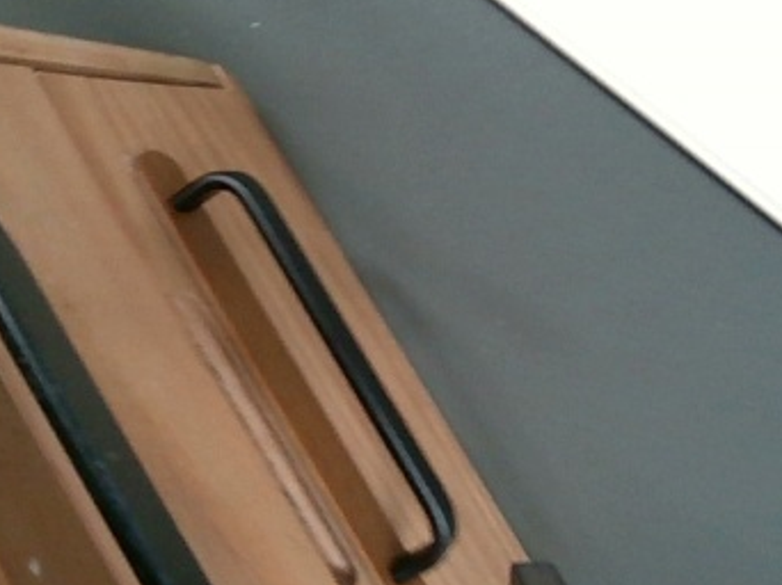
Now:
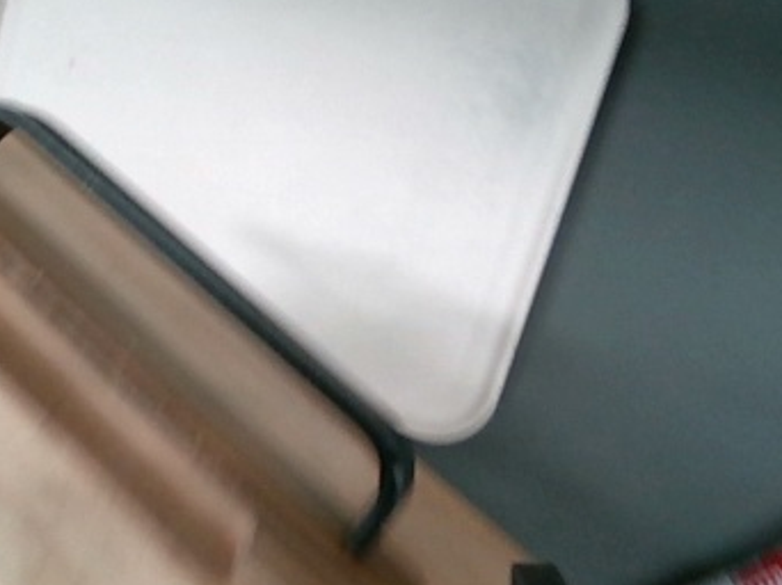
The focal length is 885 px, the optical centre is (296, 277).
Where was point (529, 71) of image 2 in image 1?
out of view
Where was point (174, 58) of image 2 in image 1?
out of view
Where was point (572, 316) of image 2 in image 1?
out of view
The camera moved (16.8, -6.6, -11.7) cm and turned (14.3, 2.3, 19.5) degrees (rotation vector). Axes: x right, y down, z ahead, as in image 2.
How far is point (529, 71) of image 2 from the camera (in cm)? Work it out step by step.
In image 1: out of view, so can't triangulate
Depth by eye: about 46.4 cm
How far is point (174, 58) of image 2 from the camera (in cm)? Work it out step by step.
In image 1: out of view, so can't triangulate
Depth by eye: about 52.8 cm
